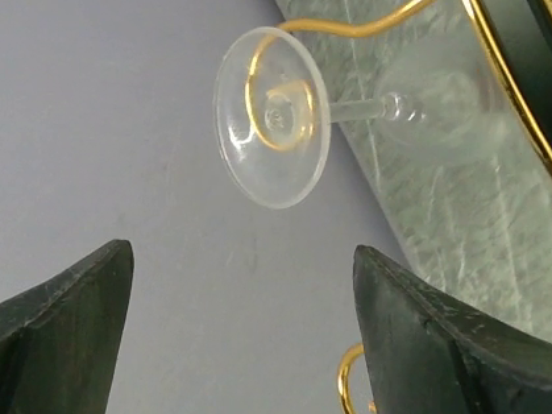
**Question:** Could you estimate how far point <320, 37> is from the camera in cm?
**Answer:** The camera is 54.4 centimetres from point <320, 37>.

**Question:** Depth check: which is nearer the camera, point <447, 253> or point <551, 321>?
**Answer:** Point <551, 321>.

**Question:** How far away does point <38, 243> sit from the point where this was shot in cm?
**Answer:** Its depth is about 38.4 centimetres.

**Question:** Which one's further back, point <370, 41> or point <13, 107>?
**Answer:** Point <370, 41> is the more distant one.

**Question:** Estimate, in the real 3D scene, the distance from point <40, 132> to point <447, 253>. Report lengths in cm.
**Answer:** About 37.4 centimetres, straight-line.

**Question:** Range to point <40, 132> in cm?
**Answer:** Close to 42.0 centimetres.

